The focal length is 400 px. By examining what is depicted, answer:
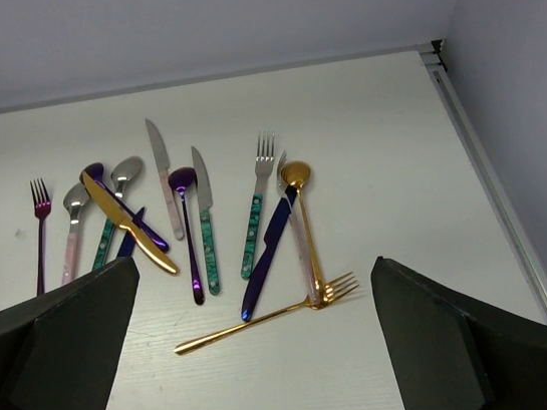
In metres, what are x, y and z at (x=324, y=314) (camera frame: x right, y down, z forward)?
(0.055, 0.118, 0.429)

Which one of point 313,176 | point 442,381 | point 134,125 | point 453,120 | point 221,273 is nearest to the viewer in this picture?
point 442,381

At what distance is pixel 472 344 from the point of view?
0.080 metres

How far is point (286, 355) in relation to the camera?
409mm

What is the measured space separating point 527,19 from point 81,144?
24.12 inches

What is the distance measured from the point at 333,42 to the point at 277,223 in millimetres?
345

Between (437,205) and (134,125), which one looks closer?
(437,205)

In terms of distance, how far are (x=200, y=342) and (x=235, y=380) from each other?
5.6cm

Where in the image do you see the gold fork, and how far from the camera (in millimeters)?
[264, 316], 431 millimeters

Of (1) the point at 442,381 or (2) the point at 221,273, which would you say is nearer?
(1) the point at 442,381

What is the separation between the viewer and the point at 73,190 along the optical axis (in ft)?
1.767

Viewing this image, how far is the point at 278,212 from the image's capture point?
0.500 metres

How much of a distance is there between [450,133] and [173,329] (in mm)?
437

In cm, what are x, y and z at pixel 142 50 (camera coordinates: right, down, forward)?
(-21.2, -24.9, 62.6)

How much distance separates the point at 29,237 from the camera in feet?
1.693

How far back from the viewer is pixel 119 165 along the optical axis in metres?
0.558

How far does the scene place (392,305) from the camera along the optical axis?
12.6 cm

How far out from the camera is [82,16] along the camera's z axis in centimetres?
56.8
